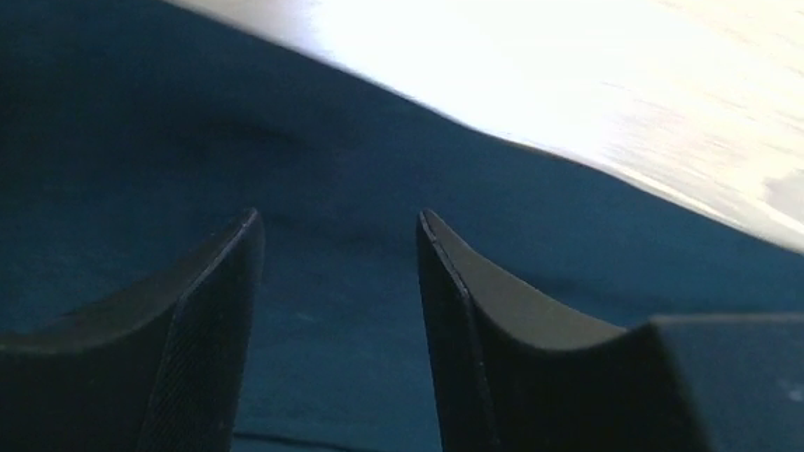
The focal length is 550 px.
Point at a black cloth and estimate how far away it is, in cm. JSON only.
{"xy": [121, 119], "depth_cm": 16.5}
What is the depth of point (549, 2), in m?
0.20
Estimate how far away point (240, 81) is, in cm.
17.2
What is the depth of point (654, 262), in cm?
25.1
